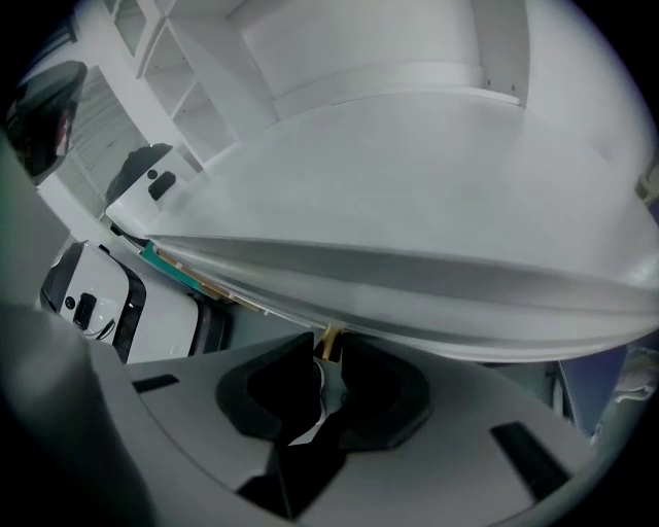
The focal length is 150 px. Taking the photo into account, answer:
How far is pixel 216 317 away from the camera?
891mm

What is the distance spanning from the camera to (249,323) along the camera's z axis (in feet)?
3.114

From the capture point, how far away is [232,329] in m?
0.961

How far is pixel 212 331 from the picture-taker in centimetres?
82.4

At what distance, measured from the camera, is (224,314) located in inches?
38.40

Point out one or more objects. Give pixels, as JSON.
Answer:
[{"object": "small tan drawer handle", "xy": [331, 340]}]
